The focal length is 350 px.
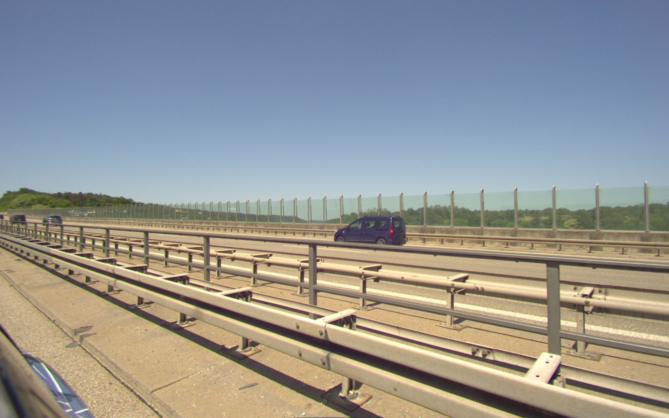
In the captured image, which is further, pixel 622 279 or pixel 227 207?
pixel 227 207

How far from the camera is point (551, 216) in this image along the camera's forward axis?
20106 millimetres

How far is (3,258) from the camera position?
36.5 ft

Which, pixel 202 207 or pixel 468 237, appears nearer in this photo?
pixel 468 237

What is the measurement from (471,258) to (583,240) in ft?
26.8

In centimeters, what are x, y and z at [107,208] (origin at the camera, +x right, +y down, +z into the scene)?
(-4667, 23, 7306)

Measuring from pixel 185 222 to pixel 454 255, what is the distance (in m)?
42.2

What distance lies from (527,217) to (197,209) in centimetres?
4049

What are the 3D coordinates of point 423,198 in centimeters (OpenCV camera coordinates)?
(691, -65, 2544)

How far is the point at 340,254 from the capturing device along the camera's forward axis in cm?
1565

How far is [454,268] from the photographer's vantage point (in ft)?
36.6

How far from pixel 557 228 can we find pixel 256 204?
28015 mm

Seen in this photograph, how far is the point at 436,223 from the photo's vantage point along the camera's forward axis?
54.1ft

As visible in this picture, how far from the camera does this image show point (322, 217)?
31605mm

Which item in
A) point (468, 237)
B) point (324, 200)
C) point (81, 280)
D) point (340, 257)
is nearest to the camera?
point (81, 280)

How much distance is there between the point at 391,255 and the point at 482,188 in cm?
1047

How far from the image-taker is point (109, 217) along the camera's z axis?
71.7 metres

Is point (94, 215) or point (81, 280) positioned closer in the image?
point (81, 280)

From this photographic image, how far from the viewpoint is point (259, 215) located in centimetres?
3839

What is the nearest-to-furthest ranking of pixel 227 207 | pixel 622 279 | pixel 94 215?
pixel 622 279 → pixel 227 207 → pixel 94 215

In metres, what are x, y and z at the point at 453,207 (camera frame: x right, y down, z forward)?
(8.54, -0.04, 23.91)

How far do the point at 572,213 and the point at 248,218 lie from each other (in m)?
30.5

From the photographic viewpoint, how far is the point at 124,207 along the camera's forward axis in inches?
2617
